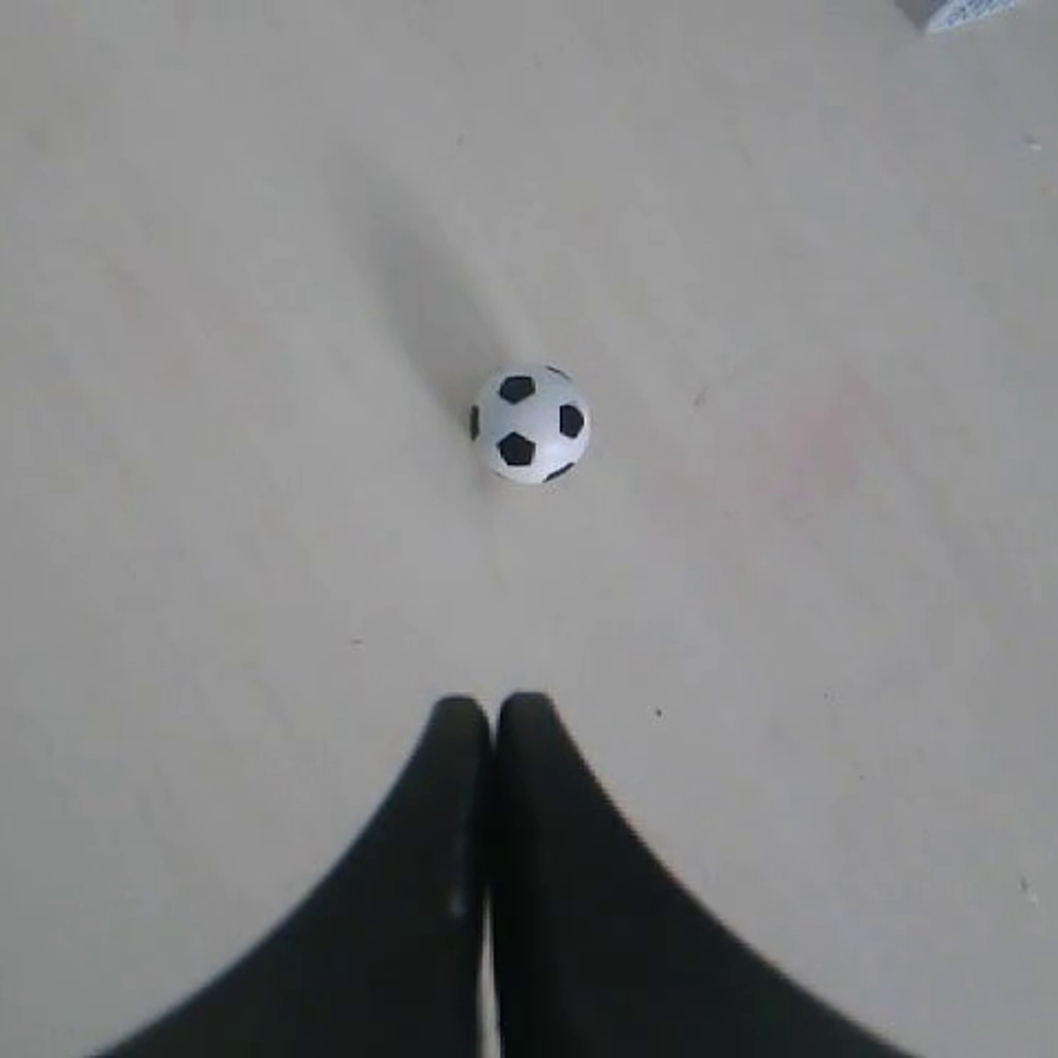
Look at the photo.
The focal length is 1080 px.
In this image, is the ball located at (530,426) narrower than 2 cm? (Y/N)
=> N
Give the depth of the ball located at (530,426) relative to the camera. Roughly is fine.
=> Close to 30 cm.
